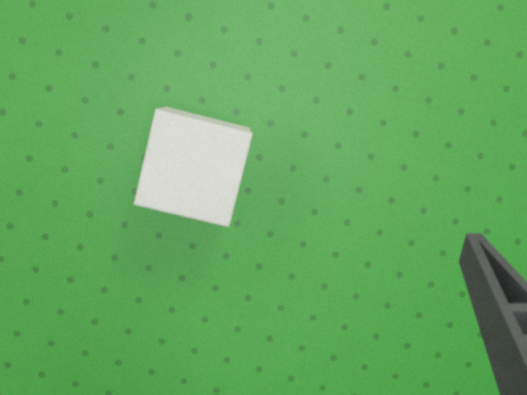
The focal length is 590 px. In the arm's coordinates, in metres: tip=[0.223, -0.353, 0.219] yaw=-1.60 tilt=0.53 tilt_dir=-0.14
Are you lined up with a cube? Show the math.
Cube: pixel (192, 166)
Going straight down, the gripper lands at: (226, 168)
Gap right in the image ≈ -0.015 m
Gap up in the image ≈ 0.002 m
Image right, in the arm's axes = (cos(yaw), sin(yaw)) = (cos(-1.60), sin(-1.60)) = (-0.029, -1.000)
Image up, in the arm's axes = (-sin(yaw), cos(yaw)) = (1.000, -0.029)
Move = gap right × image right + gap up × image up = -0.015 × (-0.029, -1.000) + 0.002 × (1.000, -0.029) = (0.002, 0.015) m
Goal = tip + move = (0.223, -0.353) + (0.002, 0.015) = (0.225, -0.338) m
Length of the move = √(0.002² + 0.015²) = 0.015 m
Lined up (within 0.02 m)? 0.015 < 0.02, so yes
